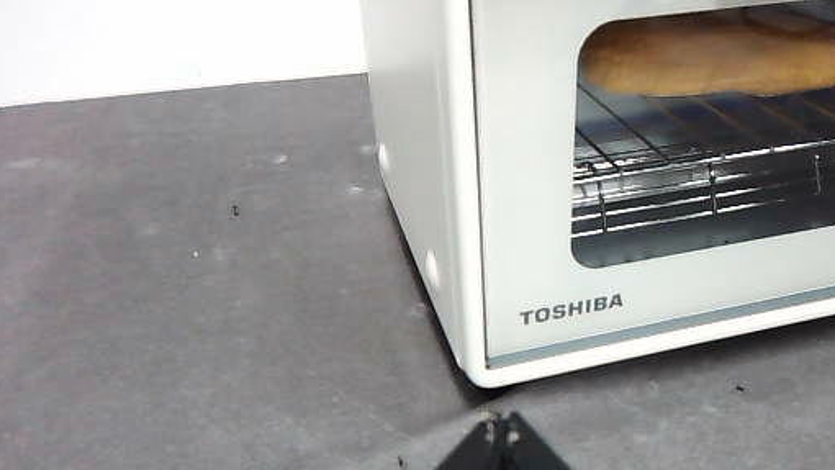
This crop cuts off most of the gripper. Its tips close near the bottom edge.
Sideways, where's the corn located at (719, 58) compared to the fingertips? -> 9.9 centimeters to the right
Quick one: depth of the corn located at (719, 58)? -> ~34.4 centimeters
